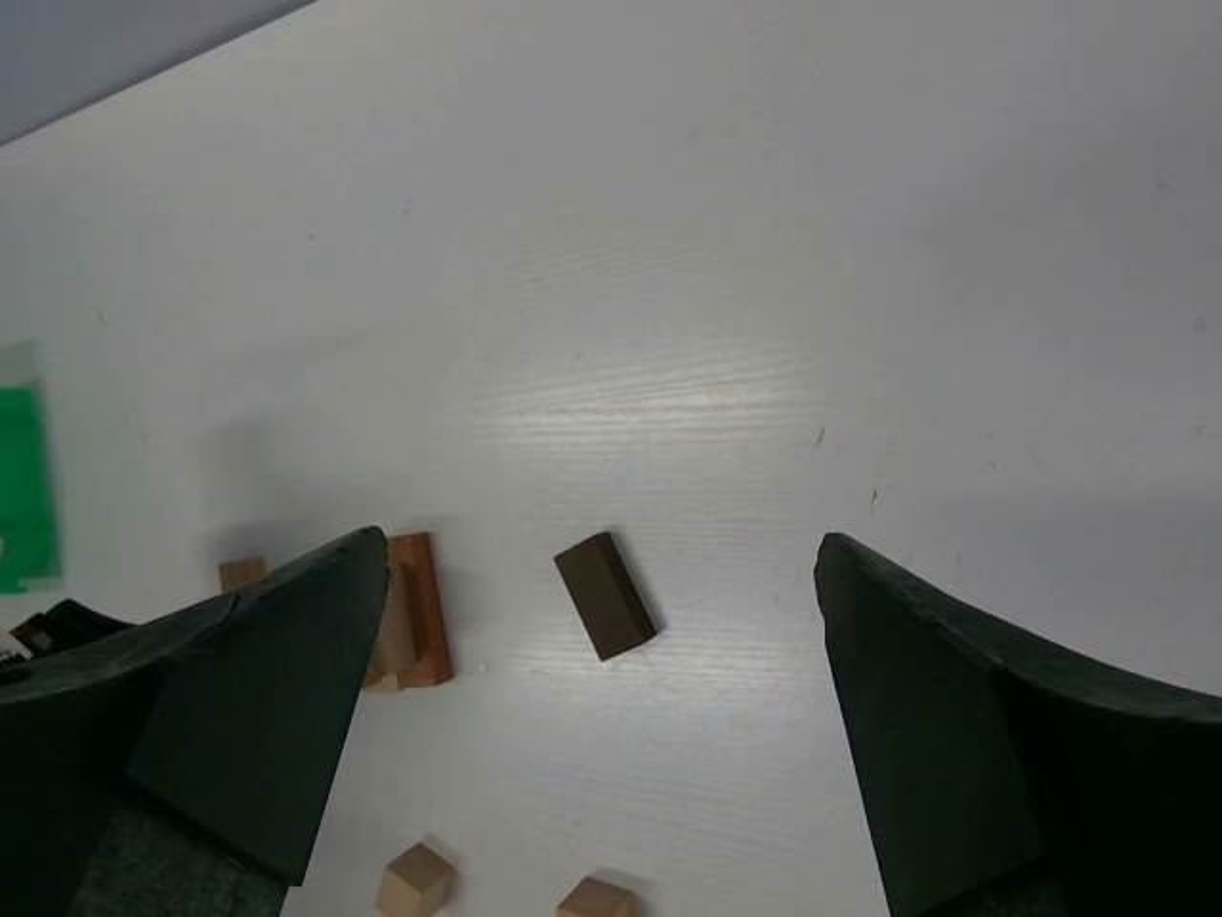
Which image direction, right or left, takes a centred tool toward the light-tan wood block located at <417, 883>? -> left
Which side of the image centre has room free of the light-tan wood block located at <417, 883>, left or right? -> right
Which is safer from a crop that removes the bottom part of the photo, the light-tan wood block located at <417, 883> or the dark block located at <592, 568>? -> the dark block
